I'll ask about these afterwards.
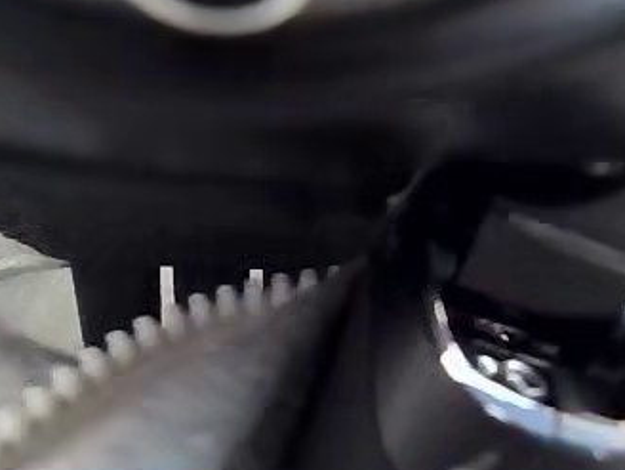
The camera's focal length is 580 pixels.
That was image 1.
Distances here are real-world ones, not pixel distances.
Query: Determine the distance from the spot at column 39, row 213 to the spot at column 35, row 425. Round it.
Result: 1 inch
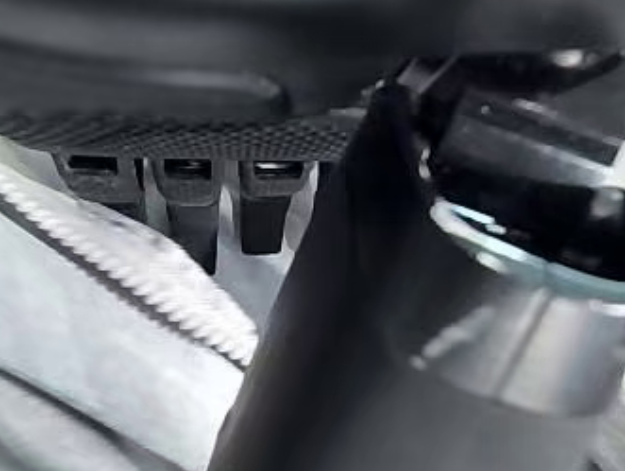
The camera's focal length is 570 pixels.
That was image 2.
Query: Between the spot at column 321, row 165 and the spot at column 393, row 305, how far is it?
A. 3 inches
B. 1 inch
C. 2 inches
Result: A
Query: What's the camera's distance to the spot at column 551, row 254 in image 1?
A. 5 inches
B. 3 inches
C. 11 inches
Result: B
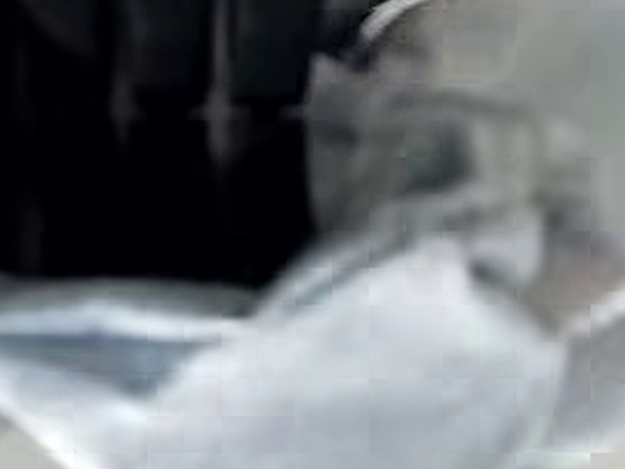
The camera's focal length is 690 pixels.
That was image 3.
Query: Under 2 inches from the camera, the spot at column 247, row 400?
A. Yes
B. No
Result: B
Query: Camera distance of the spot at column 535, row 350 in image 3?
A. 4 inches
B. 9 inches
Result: A
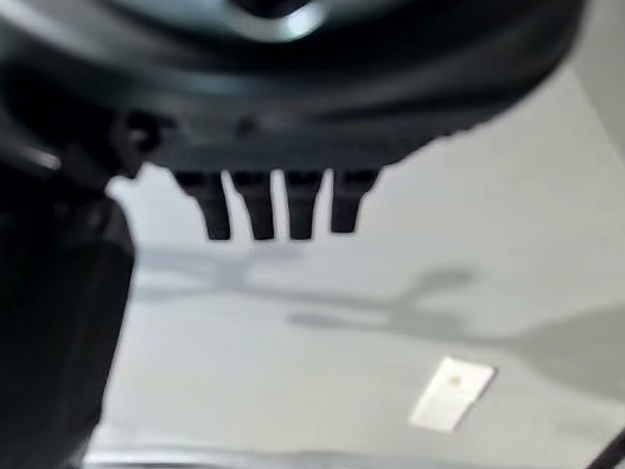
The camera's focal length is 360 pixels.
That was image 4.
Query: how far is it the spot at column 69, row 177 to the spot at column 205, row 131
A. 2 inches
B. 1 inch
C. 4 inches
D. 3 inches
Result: B
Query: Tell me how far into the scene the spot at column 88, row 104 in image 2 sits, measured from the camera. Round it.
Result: 3 inches
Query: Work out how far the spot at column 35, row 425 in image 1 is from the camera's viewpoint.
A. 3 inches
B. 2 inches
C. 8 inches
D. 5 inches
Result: A
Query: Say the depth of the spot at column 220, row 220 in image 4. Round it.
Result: 6 inches
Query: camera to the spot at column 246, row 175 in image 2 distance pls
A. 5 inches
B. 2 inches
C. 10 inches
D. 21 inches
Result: A
